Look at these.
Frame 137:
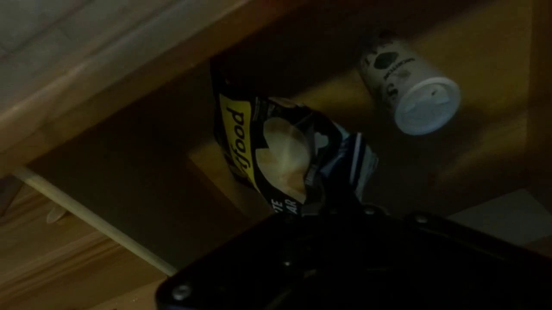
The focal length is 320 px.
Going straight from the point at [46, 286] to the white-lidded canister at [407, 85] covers 51.5 cm.
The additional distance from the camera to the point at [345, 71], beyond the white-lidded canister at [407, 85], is 7.5 cm.
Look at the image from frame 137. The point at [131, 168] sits 21.8 cm from the camera.
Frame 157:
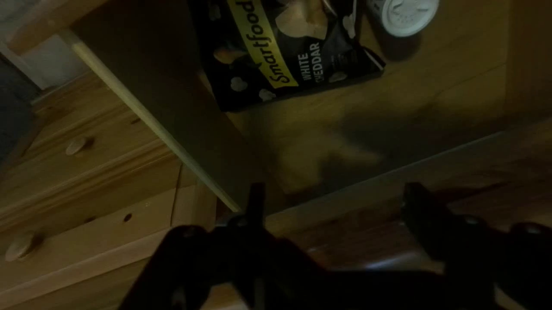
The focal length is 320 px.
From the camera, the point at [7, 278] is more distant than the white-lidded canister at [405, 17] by 18.9 cm.
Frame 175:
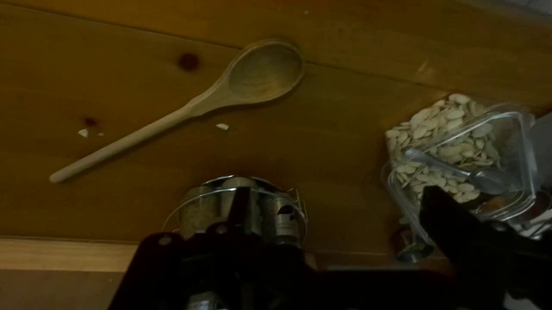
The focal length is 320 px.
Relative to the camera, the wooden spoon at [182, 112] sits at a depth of 30.9 cm.
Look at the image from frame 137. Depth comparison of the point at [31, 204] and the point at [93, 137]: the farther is the point at [31, 204].
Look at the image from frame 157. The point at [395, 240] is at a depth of 18.2 cm.
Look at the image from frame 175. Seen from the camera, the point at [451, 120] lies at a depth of 32.7 cm.
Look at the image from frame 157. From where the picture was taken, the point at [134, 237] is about 36.4 cm away.
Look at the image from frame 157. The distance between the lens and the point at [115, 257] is 35.7 cm.
